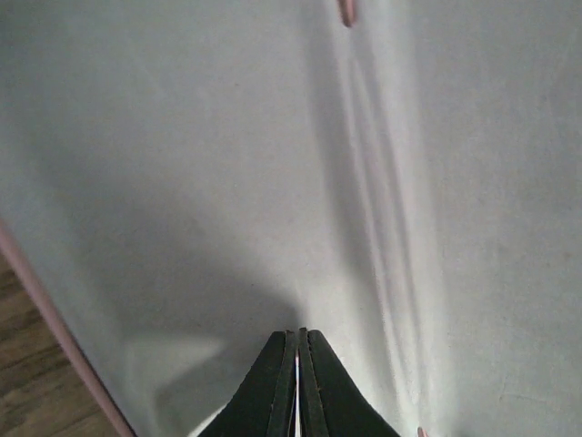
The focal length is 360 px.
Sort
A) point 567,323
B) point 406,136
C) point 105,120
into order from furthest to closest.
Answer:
point 567,323, point 406,136, point 105,120

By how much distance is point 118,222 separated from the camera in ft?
0.231

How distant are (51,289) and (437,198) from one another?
11.1cm

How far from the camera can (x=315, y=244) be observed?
0.097 meters

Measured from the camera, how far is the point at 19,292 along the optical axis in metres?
0.064

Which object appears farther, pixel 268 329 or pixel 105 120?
pixel 268 329

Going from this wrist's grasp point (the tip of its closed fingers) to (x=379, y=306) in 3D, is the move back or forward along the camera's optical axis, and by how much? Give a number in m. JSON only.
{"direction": "forward", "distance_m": 0.019}

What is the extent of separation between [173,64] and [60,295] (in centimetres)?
5.0

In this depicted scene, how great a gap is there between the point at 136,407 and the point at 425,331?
0.322 ft

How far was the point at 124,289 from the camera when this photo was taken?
2.88 inches

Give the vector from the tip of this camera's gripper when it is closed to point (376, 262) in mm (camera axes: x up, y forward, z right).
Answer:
(22, 15, 25)

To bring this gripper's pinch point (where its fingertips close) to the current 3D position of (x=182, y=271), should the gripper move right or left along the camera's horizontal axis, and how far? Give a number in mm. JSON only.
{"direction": "left", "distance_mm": 25}

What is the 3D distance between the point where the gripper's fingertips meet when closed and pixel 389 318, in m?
0.038

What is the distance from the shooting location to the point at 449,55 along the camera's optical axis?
0.112 meters

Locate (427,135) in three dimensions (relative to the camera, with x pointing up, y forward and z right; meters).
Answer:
(0.028, 0.115, 0.043)

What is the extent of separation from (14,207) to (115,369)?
0.039m

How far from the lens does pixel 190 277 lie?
79mm

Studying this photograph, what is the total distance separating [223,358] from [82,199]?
0.160ft

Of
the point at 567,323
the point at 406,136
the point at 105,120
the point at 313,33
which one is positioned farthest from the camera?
the point at 567,323

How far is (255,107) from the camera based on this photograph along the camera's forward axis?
0.083 m

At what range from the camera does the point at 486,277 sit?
0.138 m

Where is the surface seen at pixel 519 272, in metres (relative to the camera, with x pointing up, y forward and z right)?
(-0.021, 0.143, 0.091)

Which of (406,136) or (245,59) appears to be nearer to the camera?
(245,59)

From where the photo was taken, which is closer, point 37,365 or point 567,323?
point 37,365

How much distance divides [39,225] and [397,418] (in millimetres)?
137

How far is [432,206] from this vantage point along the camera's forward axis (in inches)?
4.76

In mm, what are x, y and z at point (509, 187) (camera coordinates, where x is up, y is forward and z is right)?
(13, 135, 82)
